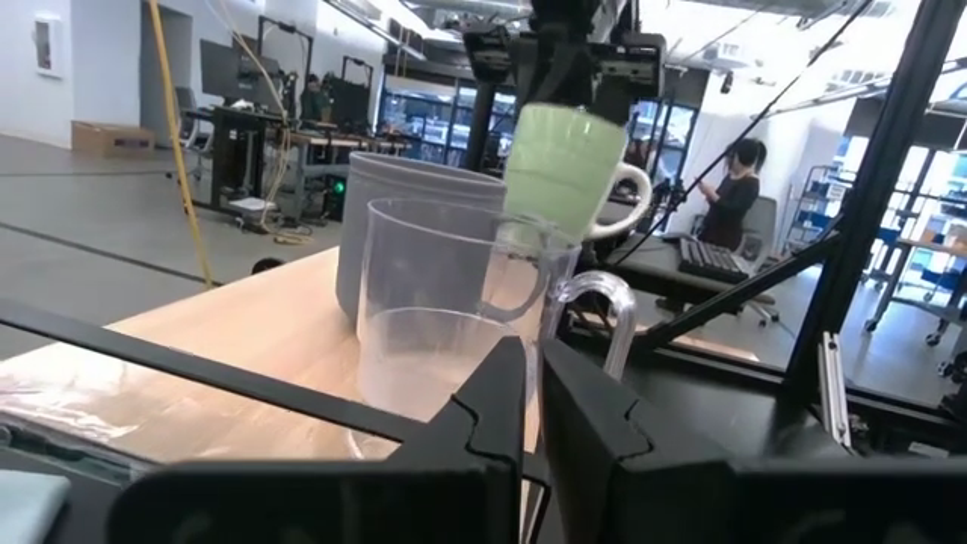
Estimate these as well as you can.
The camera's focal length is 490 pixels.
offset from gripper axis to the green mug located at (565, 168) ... right 0.049 metres / up 0.005 metres
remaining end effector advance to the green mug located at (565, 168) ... 0.286 metres
